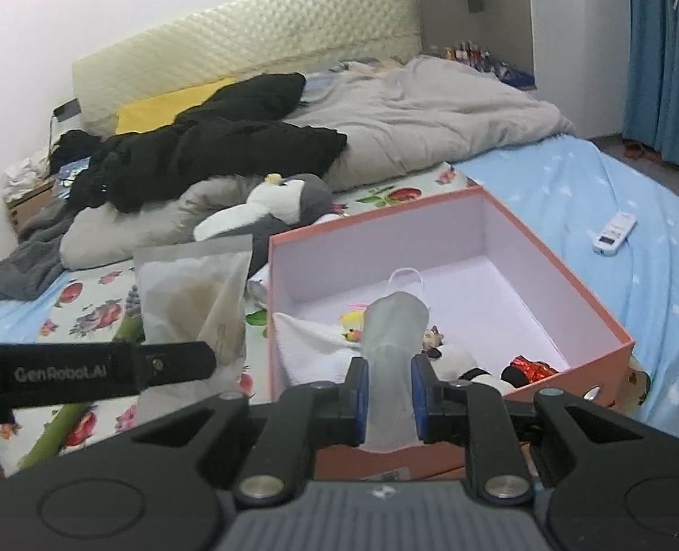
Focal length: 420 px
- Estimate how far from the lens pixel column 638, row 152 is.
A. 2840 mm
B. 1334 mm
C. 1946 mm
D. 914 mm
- C
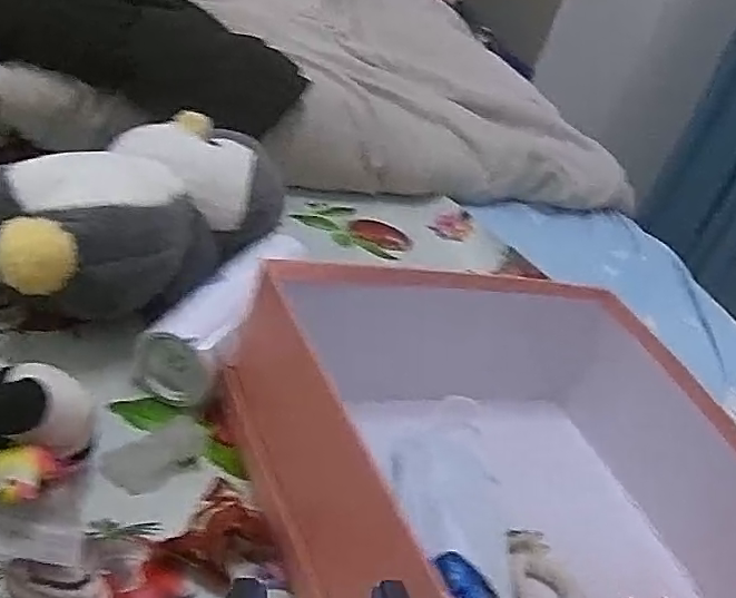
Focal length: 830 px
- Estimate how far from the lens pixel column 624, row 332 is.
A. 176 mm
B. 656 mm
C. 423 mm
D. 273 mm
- B
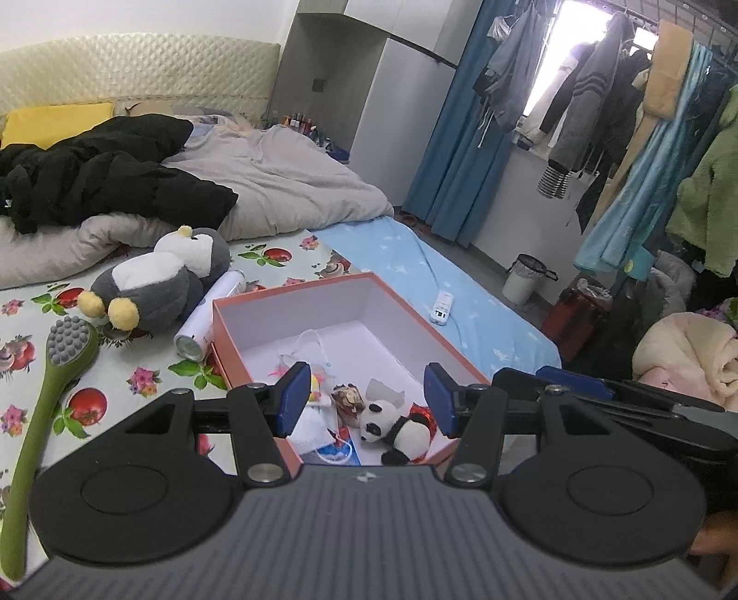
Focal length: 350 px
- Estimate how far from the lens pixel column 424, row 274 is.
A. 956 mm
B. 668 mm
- A
